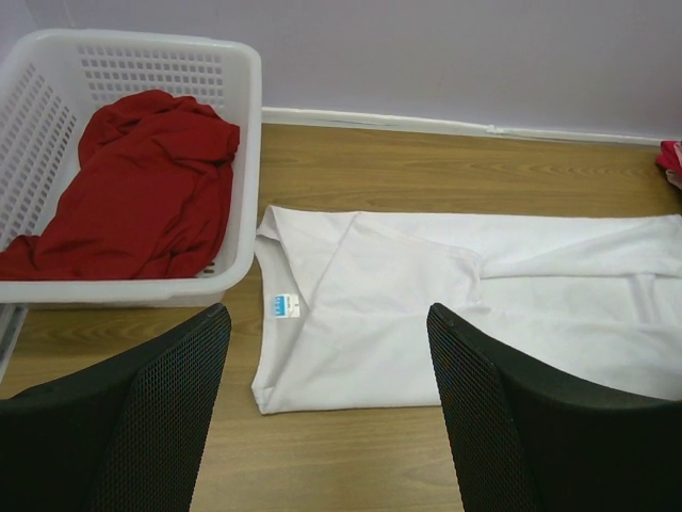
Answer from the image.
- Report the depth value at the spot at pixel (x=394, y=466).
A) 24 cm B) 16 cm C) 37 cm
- C) 37 cm
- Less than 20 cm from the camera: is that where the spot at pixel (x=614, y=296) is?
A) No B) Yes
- A) No
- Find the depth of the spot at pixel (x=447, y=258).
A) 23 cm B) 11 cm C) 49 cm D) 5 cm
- C) 49 cm
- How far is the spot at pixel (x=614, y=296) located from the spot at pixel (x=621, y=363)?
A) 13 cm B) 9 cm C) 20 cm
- B) 9 cm
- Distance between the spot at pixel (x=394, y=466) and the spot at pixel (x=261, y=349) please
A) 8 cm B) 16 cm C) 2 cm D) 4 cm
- B) 16 cm
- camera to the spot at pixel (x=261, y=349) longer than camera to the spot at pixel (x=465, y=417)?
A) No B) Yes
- B) Yes
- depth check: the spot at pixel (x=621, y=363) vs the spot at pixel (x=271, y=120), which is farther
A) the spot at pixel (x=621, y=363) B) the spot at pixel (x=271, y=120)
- B) the spot at pixel (x=271, y=120)
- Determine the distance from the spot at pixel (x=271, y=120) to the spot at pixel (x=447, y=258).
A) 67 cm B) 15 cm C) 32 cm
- C) 32 cm
